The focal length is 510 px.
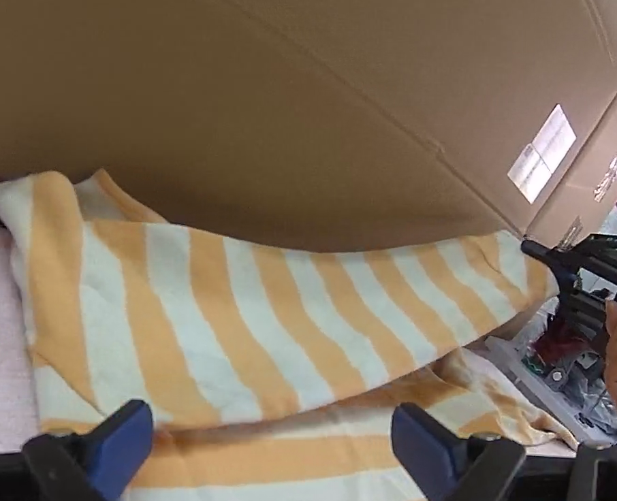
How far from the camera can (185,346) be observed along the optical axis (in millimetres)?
215

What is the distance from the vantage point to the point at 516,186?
473mm

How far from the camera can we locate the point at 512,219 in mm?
506

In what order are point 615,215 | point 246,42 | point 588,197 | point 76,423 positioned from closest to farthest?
point 76,423 < point 246,42 < point 588,197 < point 615,215

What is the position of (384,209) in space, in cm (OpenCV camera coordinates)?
(6.0, -3.3, 40.1)

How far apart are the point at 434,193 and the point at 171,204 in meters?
0.221

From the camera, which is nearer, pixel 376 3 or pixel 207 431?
pixel 207 431

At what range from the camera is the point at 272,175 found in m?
0.327

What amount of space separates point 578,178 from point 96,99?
53.2 cm

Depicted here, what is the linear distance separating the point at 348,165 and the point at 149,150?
14.1cm

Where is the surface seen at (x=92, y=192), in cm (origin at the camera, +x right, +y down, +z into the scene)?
(-11.5, -3.2, 25.5)

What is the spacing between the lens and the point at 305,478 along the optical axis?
207 millimetres

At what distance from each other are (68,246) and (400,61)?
0.768 feet

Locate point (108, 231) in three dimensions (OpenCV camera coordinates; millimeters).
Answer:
(-93, -10, 226)

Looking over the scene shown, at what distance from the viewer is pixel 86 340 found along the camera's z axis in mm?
184

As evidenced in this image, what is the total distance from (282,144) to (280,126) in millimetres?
13

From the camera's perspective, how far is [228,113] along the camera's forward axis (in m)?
0.284

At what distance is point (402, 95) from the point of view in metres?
0.335

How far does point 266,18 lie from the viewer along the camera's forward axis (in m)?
0.257

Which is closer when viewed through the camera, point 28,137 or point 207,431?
point 207,431

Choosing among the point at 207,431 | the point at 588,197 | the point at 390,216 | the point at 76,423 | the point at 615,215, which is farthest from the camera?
the point at 615,215

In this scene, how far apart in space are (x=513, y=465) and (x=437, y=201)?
0.356m

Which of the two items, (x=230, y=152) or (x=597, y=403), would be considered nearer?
(x=230, y=152)
